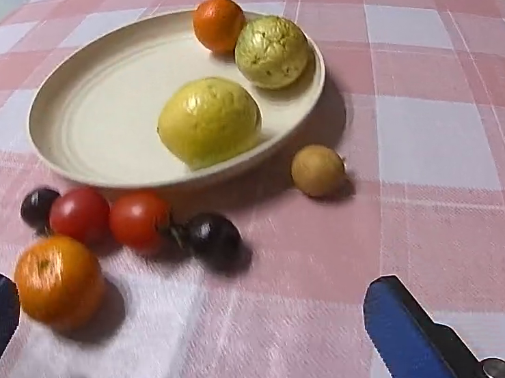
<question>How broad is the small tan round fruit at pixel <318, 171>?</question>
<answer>Best guess: 2.6cm.</answer>
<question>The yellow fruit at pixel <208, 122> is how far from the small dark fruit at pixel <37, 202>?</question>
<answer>I'd say 9.9cm.</answer>
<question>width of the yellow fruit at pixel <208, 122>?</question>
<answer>I'd say 5.0cm.</answer>
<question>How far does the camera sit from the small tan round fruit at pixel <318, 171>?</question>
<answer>Somewhere near 19.4cm.</answer>
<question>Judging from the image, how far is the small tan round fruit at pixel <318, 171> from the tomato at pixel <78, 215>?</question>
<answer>About 11.7cm apart.</answer>
